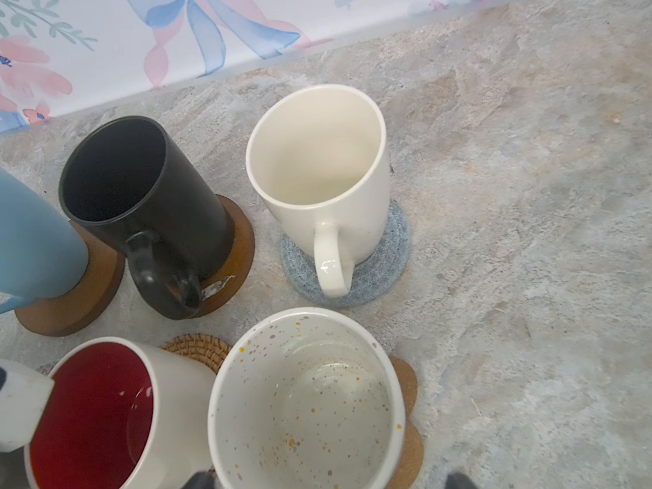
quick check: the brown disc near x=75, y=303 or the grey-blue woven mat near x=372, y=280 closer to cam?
The grey-blue woven mat
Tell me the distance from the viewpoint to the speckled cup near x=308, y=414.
9.6 inches
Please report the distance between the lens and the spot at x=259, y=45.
17.8 inches
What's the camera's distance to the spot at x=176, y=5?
16.2 inches
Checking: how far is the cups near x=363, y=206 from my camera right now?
8.3 inches
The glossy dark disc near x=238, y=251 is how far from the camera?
12.4 inches
